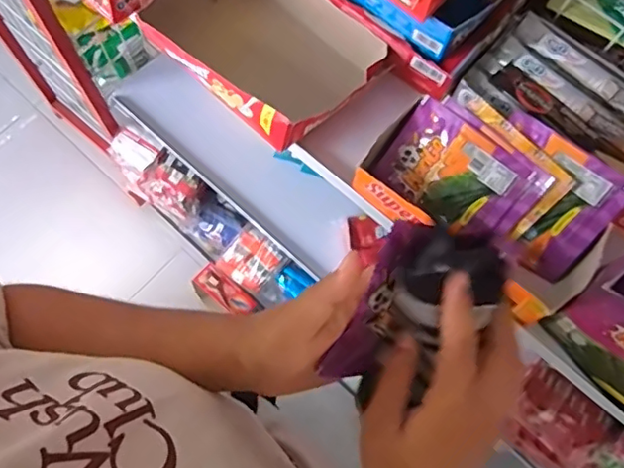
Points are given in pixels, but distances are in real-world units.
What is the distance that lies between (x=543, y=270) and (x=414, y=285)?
0.267m

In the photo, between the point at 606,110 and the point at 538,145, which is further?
the point at 606,110

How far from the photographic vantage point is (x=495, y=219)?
539 mm

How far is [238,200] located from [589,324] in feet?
2.815

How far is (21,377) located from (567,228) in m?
0.457

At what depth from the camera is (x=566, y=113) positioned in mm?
570

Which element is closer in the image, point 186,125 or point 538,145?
point 538,145

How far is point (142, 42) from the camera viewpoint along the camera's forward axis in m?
1.061

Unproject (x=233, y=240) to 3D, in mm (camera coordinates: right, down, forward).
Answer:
(-167, 9, 1197)

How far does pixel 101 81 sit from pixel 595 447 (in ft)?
3.394

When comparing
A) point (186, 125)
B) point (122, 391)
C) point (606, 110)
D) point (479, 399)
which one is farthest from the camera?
point (186, 125)

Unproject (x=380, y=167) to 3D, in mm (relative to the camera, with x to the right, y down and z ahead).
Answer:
(67, -68, 565)

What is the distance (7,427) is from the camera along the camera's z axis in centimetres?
23.9

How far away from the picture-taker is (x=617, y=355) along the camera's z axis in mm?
480

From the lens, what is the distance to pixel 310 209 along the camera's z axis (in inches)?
48.05

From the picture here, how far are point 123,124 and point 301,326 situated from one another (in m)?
0.956

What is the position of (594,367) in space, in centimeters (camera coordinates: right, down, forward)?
(24.4, 11.3, 51.2)

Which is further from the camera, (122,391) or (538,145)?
(538,145)

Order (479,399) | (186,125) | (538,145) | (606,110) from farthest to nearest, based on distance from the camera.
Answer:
(186,125)
(606,110)
(538,145)
(479,399)

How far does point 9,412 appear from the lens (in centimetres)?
24.8

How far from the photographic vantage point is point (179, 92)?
1.121m

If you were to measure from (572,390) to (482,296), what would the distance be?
55.5cm

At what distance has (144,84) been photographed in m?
1.100
